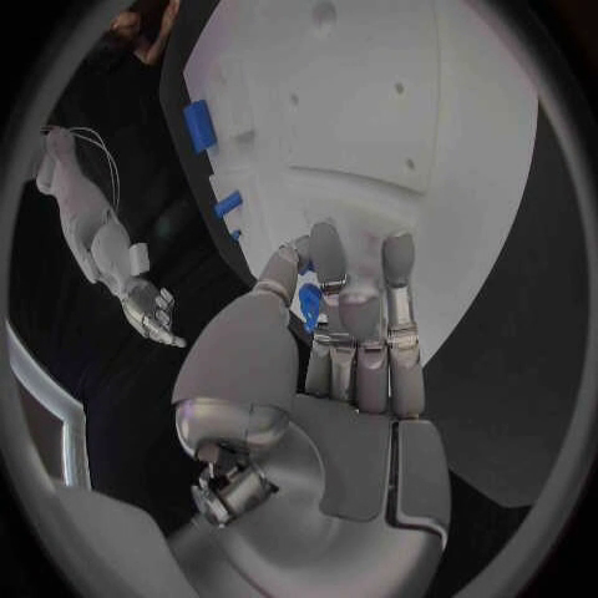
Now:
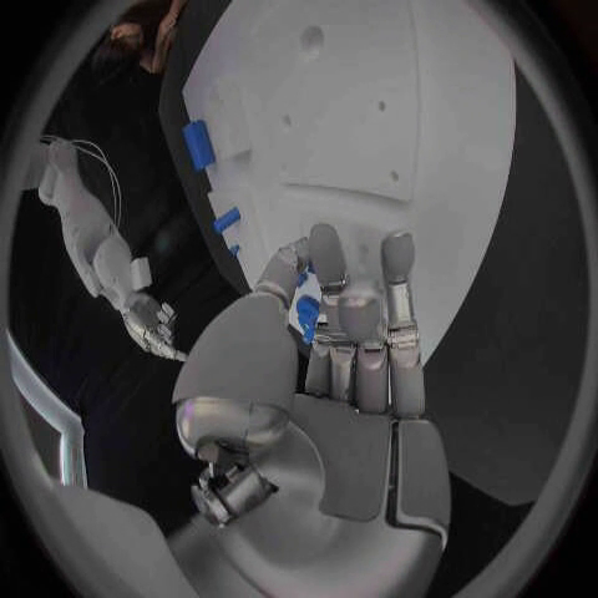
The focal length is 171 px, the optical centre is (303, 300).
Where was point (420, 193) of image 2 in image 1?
[435, 185]
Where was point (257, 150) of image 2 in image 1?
[261, 131]
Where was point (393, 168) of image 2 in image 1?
[408, 156]
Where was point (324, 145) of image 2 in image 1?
[334, 127]
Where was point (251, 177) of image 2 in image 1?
[254, 159]
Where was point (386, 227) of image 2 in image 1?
[397, 218]
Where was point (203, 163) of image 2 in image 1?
[204, 145]
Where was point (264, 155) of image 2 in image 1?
[269, 136]
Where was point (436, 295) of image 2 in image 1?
[445, 293]
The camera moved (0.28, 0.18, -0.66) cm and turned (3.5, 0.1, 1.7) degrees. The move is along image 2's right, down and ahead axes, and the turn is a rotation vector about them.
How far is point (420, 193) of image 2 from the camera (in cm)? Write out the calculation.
Same point in image 1: (435, 185)
Lens distortion: too large to triangulate
Depth by eye ≈ 8.0 cm
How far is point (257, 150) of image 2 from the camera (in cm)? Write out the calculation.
Same point in image 1: (261, 131)
Lens distortion: too large to triangulate
Depth by eye ≈ 14.7 cm
